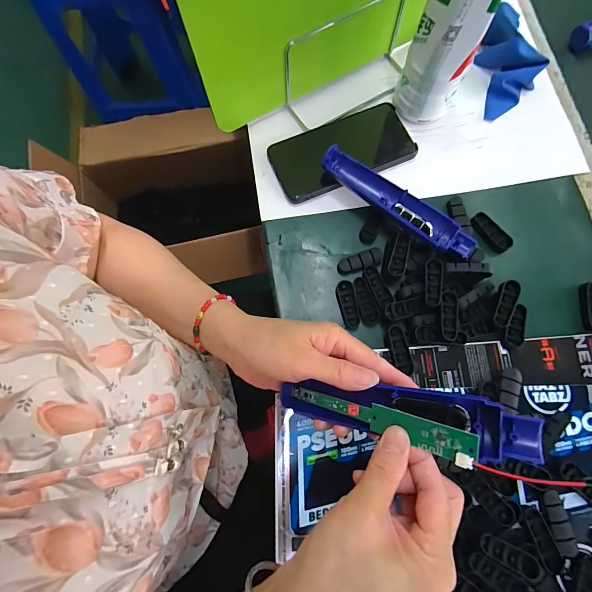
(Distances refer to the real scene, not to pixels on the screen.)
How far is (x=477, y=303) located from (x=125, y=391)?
32.2cm

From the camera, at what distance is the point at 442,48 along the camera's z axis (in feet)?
1.00

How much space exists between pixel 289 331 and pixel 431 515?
143 millimetres

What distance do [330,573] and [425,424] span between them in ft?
0.32

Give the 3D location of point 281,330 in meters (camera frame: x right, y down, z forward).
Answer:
(-0.011, 0.027, 0.254)

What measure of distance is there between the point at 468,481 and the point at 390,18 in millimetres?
470

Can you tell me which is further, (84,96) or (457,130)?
(84,96)

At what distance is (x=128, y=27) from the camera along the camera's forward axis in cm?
119.3

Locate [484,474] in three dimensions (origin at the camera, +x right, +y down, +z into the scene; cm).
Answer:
(16.4, 15.6, 29.1)

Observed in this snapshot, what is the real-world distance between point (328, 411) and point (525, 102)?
1.403 ft

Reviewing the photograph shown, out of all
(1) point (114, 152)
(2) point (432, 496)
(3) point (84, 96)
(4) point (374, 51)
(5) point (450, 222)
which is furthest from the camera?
(3) point (84, 96)

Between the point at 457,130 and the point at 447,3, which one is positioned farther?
the point at 457,130

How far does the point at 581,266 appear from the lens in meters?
0.35

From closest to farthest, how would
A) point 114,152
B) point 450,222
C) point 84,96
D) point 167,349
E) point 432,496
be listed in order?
point 432,496 < point 167,349 < point 450,222 < point 114,152 < point 84,96

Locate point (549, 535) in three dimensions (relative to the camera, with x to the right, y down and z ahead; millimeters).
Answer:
(211, 199, 277)

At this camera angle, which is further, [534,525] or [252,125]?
[252,125]

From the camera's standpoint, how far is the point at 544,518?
0.921ft

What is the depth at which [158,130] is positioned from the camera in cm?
96.2

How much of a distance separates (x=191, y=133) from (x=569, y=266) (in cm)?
95.2

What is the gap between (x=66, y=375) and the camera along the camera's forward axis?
192mm

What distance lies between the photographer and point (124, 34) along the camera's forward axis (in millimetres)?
1230

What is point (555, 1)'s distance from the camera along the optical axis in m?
0.48

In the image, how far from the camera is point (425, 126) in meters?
0.39
